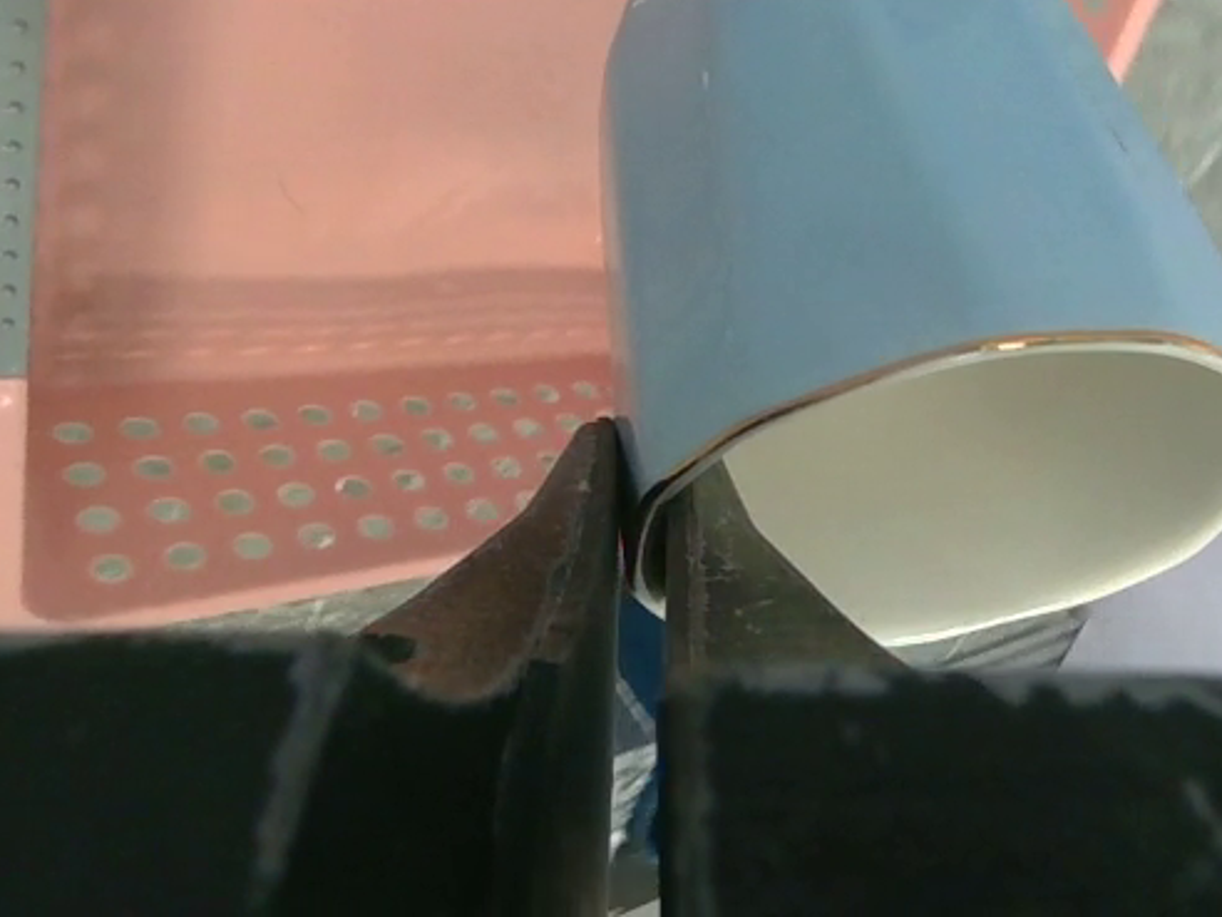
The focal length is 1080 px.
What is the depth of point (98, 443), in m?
0.263
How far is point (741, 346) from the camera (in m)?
0.114
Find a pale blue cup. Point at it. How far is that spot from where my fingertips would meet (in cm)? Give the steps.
Where the fingertips would meet: pixel (658, 453), depth ≈ 14.9 cm
Pale blue cup: pixel (895, 147), depth ≈ 12.0 cm
Ahead = object depth - fingertip depth = 12.0 - 14.9 = -2.9 cm
Right of the fingertips ≈ 2.8 cm
Down from the fingertips ≈ -3.7 cm
Total distance = √(ahead² + right² + down²) = √((-2.9)² + 2.8² + (-3.7)²) = 5.5 cm
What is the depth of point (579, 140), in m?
0.326
